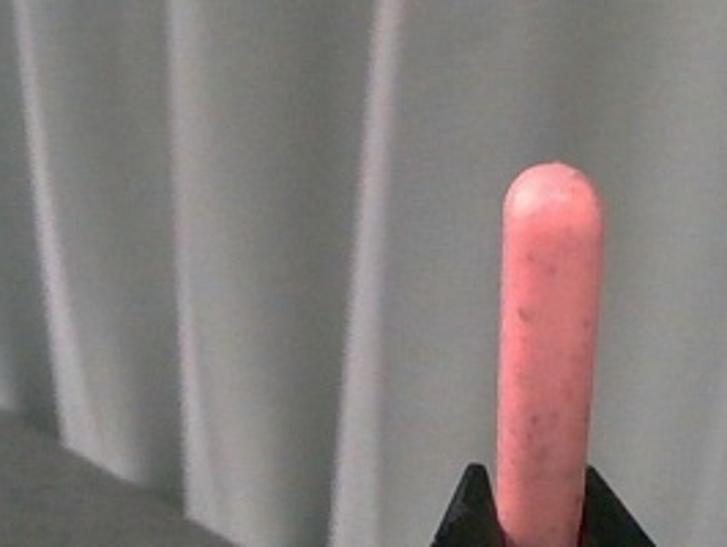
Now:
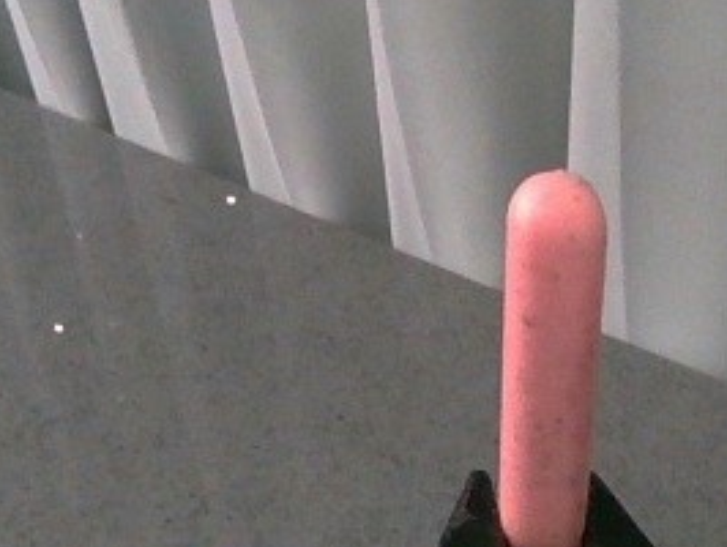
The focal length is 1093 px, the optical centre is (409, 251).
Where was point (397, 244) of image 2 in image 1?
[190, 511]
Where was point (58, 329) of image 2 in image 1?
out of view
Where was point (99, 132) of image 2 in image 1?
out of view
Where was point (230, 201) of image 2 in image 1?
[44, 455]
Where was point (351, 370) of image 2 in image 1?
out of view
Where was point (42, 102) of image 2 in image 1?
out of view
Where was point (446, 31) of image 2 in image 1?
[244, 348]
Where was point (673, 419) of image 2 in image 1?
out of view
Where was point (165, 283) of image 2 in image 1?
out of view
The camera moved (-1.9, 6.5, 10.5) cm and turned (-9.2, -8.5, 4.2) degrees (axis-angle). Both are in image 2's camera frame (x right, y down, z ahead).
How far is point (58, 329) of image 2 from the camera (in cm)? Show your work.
Same point in image 1: out of view, so can't triangulate
Estimated depth ~ 61.3 cm
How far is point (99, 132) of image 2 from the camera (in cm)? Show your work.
Same point in image 1: out of view, so can't triangulate
Estimated depth ~ 82.6 cm
